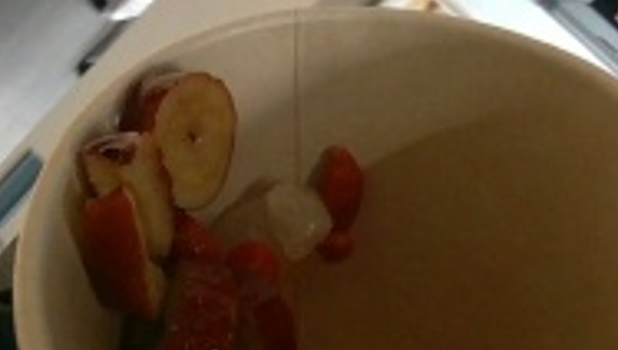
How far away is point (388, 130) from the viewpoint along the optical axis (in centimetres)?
12.3

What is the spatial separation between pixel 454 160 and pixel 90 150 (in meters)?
0.06

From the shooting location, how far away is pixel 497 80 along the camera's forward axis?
10.6cm

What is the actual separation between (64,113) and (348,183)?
141.3 centimetres

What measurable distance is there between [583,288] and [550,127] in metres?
0.02

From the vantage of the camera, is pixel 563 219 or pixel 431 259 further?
pixel 431 259

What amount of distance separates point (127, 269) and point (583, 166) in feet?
0.21

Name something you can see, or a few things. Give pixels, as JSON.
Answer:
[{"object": "paper cup", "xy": [523, 275]}]

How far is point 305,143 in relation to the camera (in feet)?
0.40

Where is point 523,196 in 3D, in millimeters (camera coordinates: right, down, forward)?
(34, 3, 114)

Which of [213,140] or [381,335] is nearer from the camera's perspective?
[213,140]

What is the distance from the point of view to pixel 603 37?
4.609 ft

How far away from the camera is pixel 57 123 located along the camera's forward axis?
1438mm

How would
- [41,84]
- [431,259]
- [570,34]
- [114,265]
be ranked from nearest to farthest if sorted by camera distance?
[114,265], [431,259], [570,34], [41,84]

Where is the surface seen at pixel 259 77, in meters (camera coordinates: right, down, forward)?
(-0.007, -0.015, 0.109)

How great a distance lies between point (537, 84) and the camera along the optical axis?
0.10 m

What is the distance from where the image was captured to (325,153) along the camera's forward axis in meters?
0.12

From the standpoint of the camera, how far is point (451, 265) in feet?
0.44
